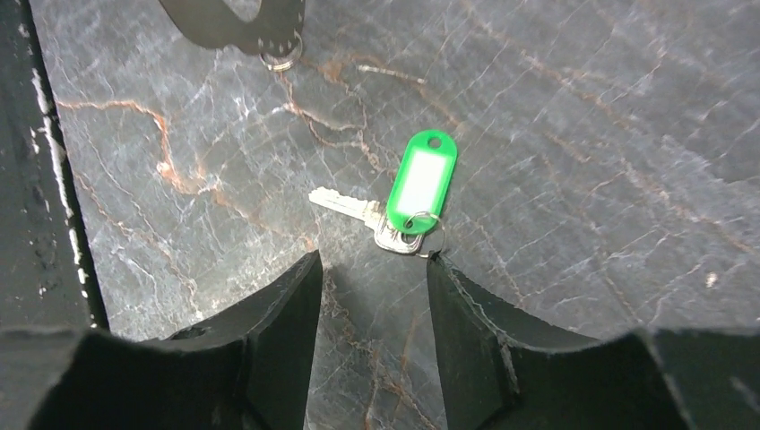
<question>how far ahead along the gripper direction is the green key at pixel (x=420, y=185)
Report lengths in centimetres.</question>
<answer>That'd be 3.1 cm.</answer>
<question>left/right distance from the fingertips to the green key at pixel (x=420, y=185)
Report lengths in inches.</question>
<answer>Looks like 0.8 in right.</answer>
